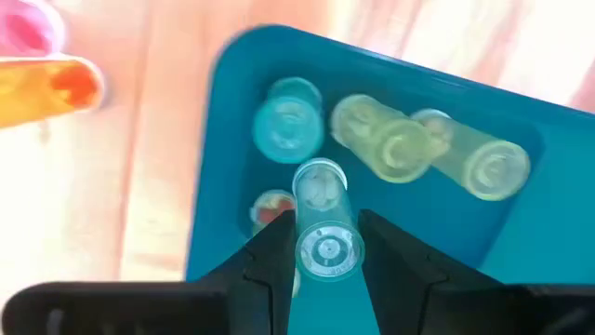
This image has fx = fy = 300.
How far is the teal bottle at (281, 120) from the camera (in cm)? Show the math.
True size ≈ 2.2 cm
Endpoints: (254, 120), (323, 120)
Size in pixels = 323 - 254 = 69 px
Depth = focal length × true size / size in pixels = 300 × 2.2 / 69 = 9.6 cm
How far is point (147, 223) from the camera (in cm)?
18.0
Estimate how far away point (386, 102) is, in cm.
15.9
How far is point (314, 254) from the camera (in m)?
0.094
